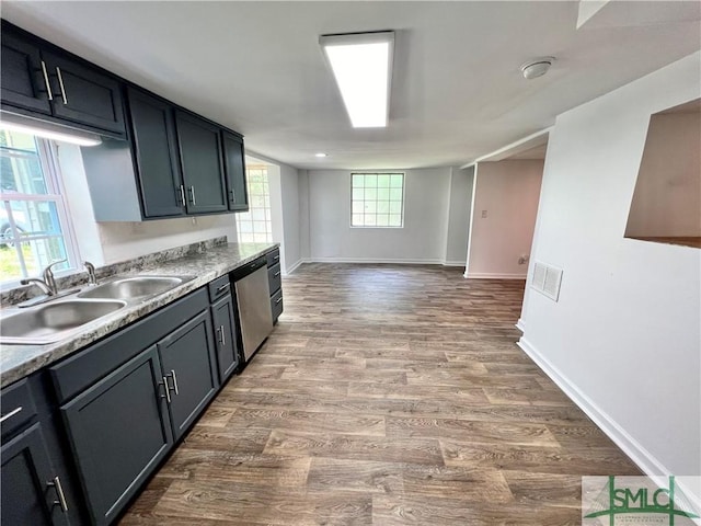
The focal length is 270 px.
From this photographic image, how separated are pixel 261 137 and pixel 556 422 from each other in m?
3.69

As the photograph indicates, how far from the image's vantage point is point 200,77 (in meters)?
1.58

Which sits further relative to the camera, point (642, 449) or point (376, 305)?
point (376, 305)

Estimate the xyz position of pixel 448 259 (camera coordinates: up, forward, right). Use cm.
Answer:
(9, 625, 226)

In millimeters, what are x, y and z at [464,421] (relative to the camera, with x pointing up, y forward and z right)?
(-1095, 1873, 792)

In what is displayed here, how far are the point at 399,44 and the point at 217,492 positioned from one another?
2400mm

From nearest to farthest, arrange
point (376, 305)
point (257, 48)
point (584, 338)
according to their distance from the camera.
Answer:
point (257, 48)
point (584, 338)
point (376, 305)

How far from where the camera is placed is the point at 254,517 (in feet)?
4.29

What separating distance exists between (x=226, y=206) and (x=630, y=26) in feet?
9.80

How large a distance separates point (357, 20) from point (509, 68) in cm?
92

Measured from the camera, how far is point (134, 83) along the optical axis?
1.68 m

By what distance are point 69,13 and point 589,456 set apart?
3.33 meters

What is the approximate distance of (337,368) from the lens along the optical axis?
2.46 m

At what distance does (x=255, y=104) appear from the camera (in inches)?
79.0

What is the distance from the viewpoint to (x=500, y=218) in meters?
4.95

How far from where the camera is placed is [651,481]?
4.80 ft

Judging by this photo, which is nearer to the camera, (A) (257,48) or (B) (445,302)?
(A) (257,48)

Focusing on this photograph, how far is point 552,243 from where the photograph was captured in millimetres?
2422

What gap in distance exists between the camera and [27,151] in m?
1.54

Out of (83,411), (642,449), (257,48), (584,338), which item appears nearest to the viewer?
(83,411)

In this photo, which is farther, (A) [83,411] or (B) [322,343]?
(B) [322,343]

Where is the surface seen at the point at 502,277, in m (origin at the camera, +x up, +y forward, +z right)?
(-0.28, 5.21, 2.92)

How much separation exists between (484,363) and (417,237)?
414cm
